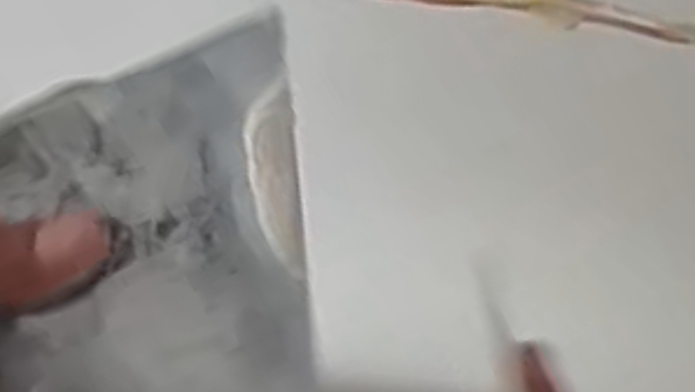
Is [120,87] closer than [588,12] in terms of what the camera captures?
Yes

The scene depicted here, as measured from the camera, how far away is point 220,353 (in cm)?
32.4

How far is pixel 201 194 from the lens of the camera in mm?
332

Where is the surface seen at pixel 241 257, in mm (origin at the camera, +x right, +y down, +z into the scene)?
(-26, 15, 326)

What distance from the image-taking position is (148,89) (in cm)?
34.5

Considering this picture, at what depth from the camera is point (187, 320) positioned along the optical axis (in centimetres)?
32.9

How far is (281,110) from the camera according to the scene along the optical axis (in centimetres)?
32.7

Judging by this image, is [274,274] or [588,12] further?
[588,12]

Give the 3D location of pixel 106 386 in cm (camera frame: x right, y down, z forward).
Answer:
(-5.9, 4.7, 33.2)

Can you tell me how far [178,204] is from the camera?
334 mm

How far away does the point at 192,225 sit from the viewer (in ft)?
1.091

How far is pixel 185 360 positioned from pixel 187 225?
0.033 m

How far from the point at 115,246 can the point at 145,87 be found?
0.041 meters

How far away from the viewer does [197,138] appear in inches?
13.22

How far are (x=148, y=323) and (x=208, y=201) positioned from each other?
33 millimetres

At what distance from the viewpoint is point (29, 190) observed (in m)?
0.350

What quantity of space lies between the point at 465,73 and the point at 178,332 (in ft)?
1.107

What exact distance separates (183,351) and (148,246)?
2.9 centimetres

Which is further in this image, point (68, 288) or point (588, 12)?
point (588, 12)

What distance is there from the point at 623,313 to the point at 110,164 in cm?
48.0

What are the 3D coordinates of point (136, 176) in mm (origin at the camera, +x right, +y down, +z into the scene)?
(-53, -5, 340)
